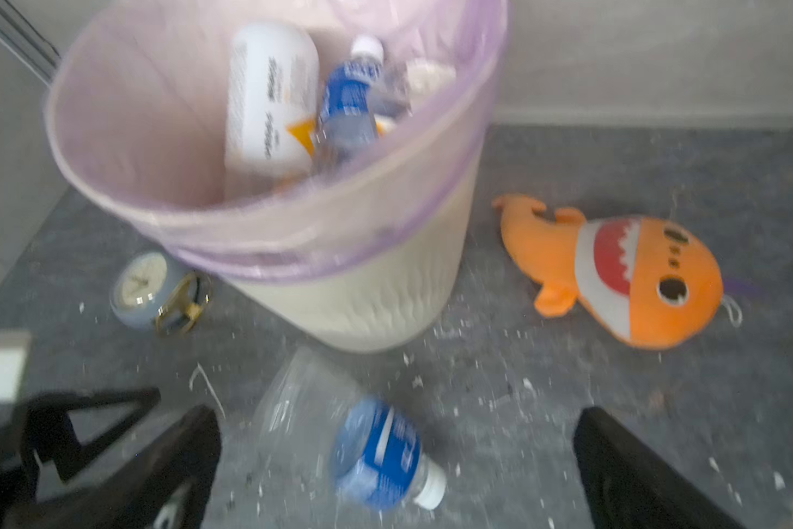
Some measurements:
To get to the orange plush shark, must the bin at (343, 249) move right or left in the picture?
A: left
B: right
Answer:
B
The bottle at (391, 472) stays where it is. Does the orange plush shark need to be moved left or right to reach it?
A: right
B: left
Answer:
B
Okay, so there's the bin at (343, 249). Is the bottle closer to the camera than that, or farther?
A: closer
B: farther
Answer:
B
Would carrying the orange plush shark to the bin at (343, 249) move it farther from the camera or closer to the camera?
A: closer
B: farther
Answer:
A
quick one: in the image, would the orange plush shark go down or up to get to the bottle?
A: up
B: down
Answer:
B
